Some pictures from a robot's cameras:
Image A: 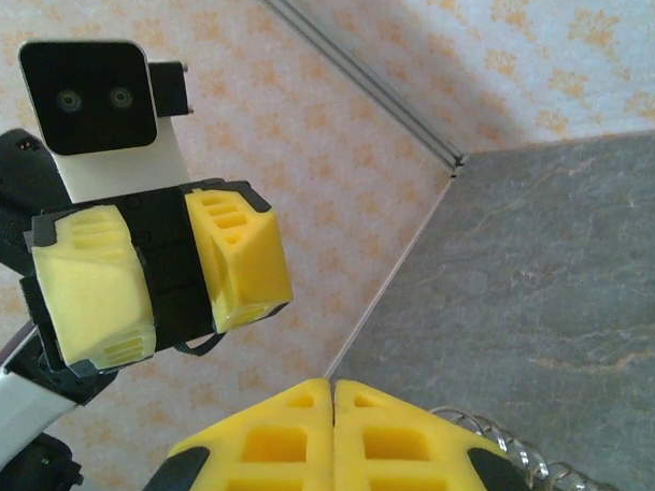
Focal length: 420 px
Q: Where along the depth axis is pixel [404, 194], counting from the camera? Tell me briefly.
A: Along the camera's viewing axis, pixel [404, 194] is 88.9 centimeters out.
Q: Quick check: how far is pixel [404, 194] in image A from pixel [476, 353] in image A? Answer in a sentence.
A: The actual distance between pixel [404, 194] in image A and pixel [476, 353] in image A is close to 43.5 centimeters.
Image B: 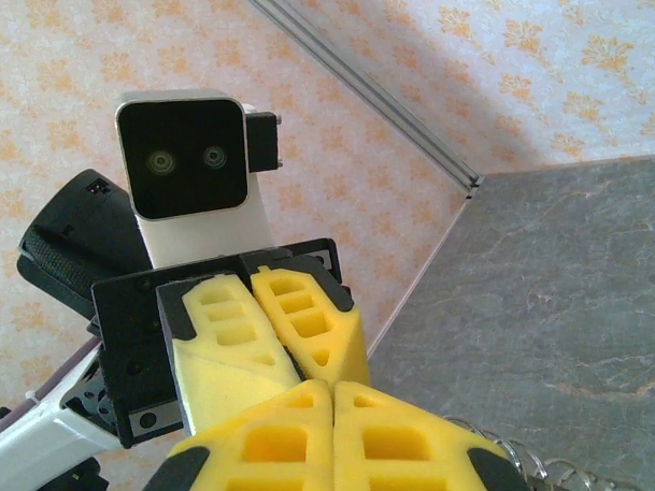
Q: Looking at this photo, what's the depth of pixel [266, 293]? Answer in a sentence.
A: From where the picture was taken, pixel [266, 293] is about 13.2 centimeters away.
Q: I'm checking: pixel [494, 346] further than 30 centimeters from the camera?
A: yes
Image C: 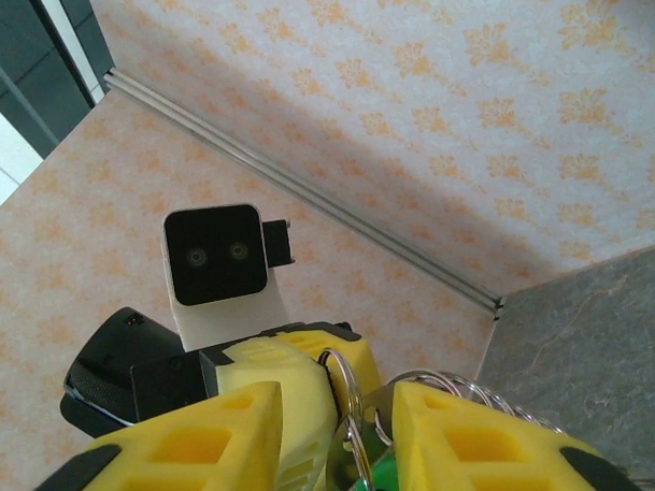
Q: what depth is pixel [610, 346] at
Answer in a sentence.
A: Relative to the camera, pixel [610, 346] sits at a depth of 52.8 centimeters.
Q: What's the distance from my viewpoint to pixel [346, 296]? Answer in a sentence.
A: From the viewpoint of this photo, pixel [346, 296] is 86.6 centimeters away.
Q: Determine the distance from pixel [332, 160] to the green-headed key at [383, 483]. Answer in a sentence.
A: The distance of pixel [332, 160] from the green-headed key at [383, 483] is about 71.2 centimeters.
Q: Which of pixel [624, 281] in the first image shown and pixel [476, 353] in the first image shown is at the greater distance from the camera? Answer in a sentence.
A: In terms of distance to the camera, between pixel [624, 281] in the first image shown and pixel [476, 353] in the first image shown the larger belongs to pixel [476, 353] in the first image shown.
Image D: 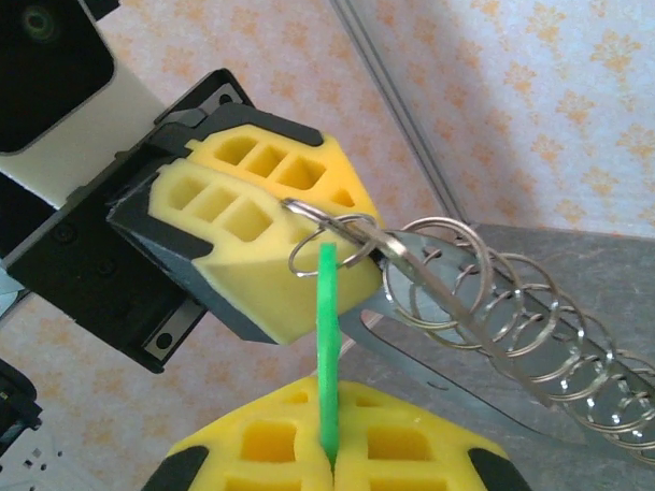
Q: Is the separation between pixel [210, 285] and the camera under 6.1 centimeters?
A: no
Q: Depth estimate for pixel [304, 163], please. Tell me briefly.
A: The z-distance from the camera to pixel [304, 163] is 11.2 centimeters.
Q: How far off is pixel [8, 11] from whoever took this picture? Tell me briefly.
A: The photo places pixel [8, 11] at a depth of 9.6 centimeters.
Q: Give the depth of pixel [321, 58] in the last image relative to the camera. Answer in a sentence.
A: The z-distance from the camera to pixel [321, 58] in the last image is 80.6 centimeters.
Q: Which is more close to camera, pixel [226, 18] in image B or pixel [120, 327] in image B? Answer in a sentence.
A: Pixel [226, 18] in image B and pixel [120, 327] in image B differ in depth, and the closer of them is pixel [120, 327] in image B.
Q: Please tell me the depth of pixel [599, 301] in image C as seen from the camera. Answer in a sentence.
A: The camera sees pixel [599, 301] in image C at a depth of 59.0 centimeters.
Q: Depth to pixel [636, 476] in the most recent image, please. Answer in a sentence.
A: Seen from the camera, pixel [636, 476] in the most recent image lies at a depth of 38.6 centimeters.
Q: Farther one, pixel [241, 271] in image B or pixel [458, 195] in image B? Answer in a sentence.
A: Of pixel [241, 271] in image B and pixel [458, 195] in image B, the camera is farther from pixel [458, 195] in image B.
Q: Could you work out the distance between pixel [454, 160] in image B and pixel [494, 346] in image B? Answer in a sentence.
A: Measured point to point, pixel [454, 160] in image B and pixel [494, 346] in image B are 44.8 centimeters apart.
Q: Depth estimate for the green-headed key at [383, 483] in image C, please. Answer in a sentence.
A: The distance between the lens and the green-headed key at [383, 483] in image C is 9.6 centimeters.
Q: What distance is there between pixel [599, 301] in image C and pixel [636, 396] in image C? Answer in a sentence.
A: The segment joining pixel [599, 301] in image C and pixel [636, 396] in image C has a length of 16.4 centimeters.
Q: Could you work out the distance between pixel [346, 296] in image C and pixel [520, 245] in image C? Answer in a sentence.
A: The Euclidean distance from pixel [346, 296] in image C to pixel [520, 245] in image C measures 34.5 centimeters.
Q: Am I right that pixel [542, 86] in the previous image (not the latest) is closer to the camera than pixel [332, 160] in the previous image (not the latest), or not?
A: yes
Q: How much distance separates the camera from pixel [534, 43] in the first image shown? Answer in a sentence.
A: The distance from the camera to pixel [534, 43] in the first image shown comes out to 50.1 centimeters.
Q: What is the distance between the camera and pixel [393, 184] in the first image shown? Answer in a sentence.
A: The photo places pixel [393, 184] in the first image shown at a depth of 87.8 centimeters.
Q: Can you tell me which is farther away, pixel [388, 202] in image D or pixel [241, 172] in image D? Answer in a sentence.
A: Looking at pixel [388, 202] in image D and pixel [241, 172] in image D, the one further back is pixel [388, 202] in image D.
